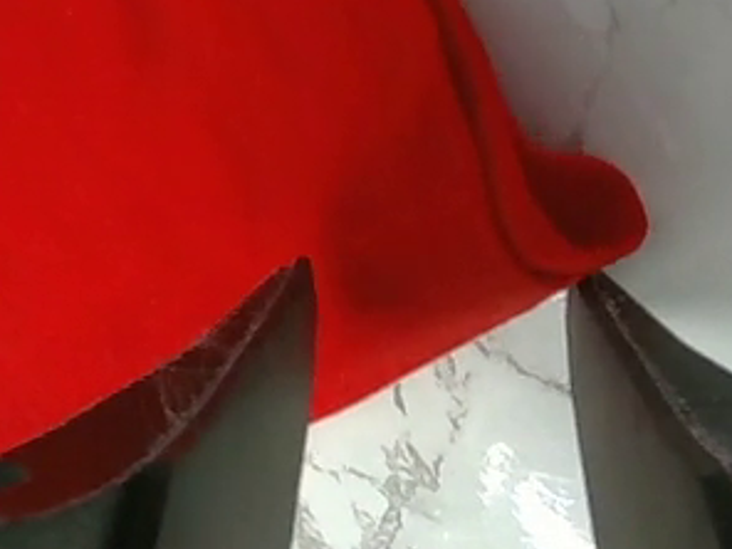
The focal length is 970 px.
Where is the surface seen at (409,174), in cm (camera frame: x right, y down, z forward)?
(0.7, -1.5, 14.2)

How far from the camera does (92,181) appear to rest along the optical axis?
7.17 inches

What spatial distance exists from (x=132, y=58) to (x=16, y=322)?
0.097m

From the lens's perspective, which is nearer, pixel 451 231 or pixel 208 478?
pixel 208 478

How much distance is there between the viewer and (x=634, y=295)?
0.145m

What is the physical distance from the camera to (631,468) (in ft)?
0.336

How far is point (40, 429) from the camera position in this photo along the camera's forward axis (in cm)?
26.2

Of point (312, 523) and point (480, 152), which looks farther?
point (312, 523)

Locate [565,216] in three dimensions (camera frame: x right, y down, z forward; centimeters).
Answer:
(2.8, -0.8, 13.6)

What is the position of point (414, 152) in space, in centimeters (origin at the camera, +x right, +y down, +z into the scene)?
(0.7, -1.8, 13.9)

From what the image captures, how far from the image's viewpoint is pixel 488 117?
13.1 centimetres

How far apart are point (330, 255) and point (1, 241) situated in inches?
3.45

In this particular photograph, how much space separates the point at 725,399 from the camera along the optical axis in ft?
0.303

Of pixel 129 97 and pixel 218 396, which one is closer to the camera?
pixel 218 396

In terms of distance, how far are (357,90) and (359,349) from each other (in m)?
0.051

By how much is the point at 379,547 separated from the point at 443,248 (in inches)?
4.26

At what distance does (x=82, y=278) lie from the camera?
205 millimetres

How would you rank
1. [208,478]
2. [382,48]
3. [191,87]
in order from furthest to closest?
[191,87] → [382,48] → [208,478]

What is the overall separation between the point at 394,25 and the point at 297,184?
35 mm

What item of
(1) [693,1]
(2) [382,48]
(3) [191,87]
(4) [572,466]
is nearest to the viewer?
(1) [693,1]

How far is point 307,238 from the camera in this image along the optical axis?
16.1cm

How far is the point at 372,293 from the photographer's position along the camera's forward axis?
0.525 feet

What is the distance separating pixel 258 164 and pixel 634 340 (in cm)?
7.1
